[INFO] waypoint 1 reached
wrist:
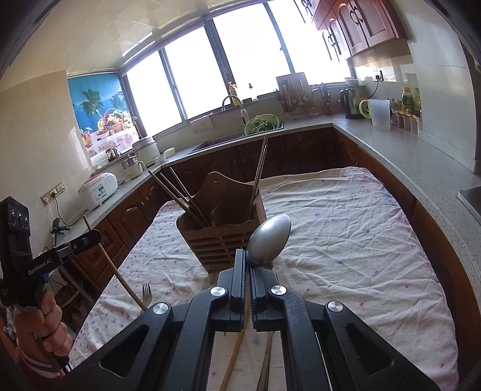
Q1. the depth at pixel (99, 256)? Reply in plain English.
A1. It's 33.5 inches away.

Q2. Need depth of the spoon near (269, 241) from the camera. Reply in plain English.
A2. It's about 4.0 inches away.

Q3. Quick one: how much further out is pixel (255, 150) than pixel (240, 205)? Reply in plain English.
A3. By about 37.6 inches.

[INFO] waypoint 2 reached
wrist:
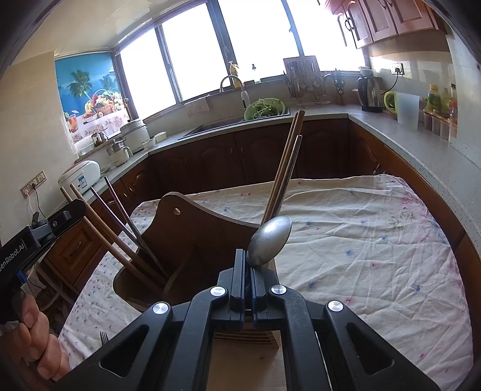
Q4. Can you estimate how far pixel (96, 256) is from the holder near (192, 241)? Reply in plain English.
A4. They're about 42.9 inches apart.

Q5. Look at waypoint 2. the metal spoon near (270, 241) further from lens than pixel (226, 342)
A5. No.

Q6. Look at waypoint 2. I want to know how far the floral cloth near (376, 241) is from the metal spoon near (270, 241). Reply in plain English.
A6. About 10.3 inches.

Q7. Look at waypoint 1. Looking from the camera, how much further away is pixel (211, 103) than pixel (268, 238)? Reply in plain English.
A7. Looks like 68.7 inches.

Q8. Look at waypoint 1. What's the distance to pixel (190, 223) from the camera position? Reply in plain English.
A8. That's 13.4 inches.

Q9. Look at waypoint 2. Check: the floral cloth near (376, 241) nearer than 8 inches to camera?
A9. No.

